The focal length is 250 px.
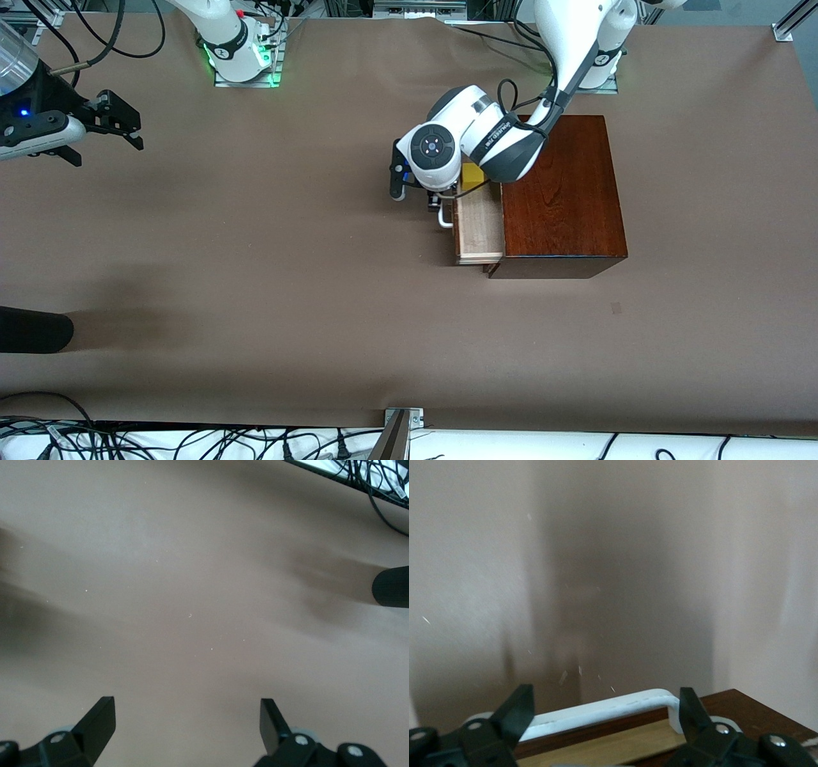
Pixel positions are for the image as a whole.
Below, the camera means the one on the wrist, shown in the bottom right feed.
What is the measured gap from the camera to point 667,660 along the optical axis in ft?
1.096

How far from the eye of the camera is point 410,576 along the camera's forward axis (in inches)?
9.28

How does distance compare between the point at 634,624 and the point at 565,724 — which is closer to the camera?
the point at 565,724

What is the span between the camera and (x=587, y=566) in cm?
28.4

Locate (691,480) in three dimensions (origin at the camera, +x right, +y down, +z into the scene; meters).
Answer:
(0.093, -0.168, 0.304)

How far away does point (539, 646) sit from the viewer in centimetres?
28.2

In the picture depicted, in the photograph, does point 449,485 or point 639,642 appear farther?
point 639,642

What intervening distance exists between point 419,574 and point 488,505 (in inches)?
3.75

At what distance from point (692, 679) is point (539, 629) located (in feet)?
0.722

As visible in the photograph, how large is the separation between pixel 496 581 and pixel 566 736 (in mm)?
171

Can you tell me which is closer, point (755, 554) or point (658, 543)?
point (658, 543)

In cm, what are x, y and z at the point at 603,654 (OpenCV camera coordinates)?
(-1.5, 4.7, 30.6)

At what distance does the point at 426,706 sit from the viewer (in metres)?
0.257

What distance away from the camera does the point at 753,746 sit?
0.100 m

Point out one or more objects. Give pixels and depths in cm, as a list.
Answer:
- white handle (601, 711): 15.4 cm

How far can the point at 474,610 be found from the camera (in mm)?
256

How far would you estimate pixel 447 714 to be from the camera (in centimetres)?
26.4

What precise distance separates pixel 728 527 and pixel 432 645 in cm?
37.6
